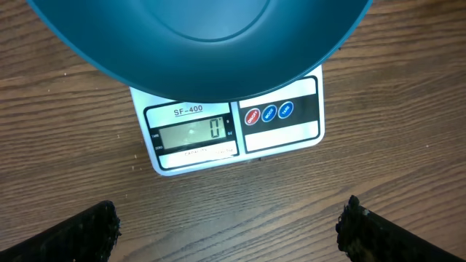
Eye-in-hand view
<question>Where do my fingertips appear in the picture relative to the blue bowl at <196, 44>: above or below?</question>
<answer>below</answer>
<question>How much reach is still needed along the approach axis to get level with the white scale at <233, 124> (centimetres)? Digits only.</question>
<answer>10.8</answer>
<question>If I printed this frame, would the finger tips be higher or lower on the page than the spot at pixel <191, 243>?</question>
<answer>higher</answer>
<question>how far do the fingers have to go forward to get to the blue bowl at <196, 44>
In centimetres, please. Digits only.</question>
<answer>11.2</answer>
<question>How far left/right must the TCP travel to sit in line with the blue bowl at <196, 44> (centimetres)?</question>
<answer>2.6 left</answer>
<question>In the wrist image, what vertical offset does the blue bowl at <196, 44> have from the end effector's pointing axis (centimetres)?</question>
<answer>5.4 up</answer>
